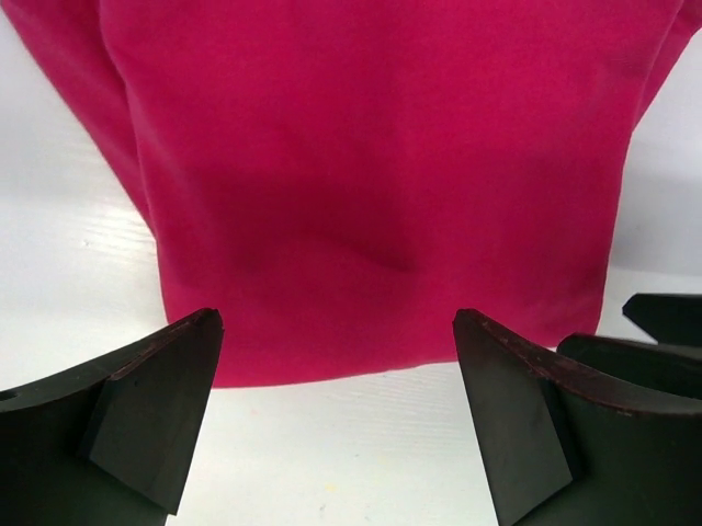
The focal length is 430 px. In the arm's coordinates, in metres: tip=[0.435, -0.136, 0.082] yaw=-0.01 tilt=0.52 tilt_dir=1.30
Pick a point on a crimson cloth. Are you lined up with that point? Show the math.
Crimson cloth: pixel (347, 172)
Going straight down, the gripper lands at: (326, 270)
Gap right in the image ≈ 0.010 m
Gap up in the image ≈ 0.042 m
Image right, in the arm's axes = (cos(yaw), sin(yaw)) = (cos(-0.01), sin(-0.01)) = (1.000, -0.010)
Image up, in the arm's axes = (-sin(yaw), cos(yaw)) = (0.010, 1.000)
Move = gap right × image right + gap up × image up = 0.010 × (1.000, -0.010) + 0.042 × (0.010, 1.000) = (0.010, 0.042) m
Target = tip + move = (0.435, -0.136) + (0.010, 0.042) = (0.445, -0.094) m
Length of the move = √(0.010² + 0.042²) = 0.043 m
Lined up (within 0.02 m)? 0.043 ≥ 0.02, so no
